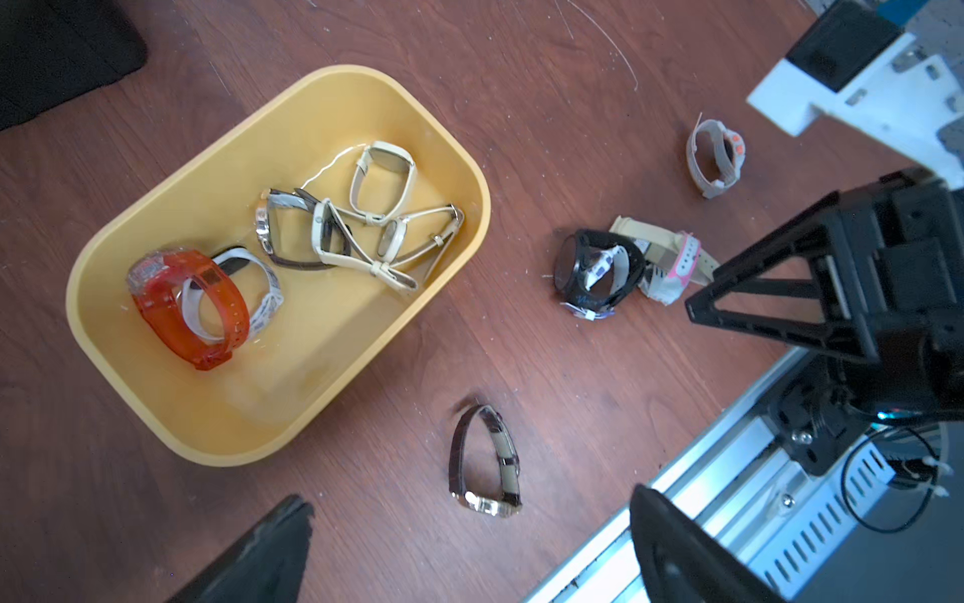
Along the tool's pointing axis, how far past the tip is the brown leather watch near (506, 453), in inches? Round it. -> 5 inches
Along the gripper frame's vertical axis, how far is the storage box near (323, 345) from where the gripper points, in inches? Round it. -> 2 inches down
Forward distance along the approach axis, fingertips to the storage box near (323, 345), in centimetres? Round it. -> 16 centimetres
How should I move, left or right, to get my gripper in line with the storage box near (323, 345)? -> left
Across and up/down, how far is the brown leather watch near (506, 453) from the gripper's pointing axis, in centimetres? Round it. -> 2 centimetres right / 12 centimetres down
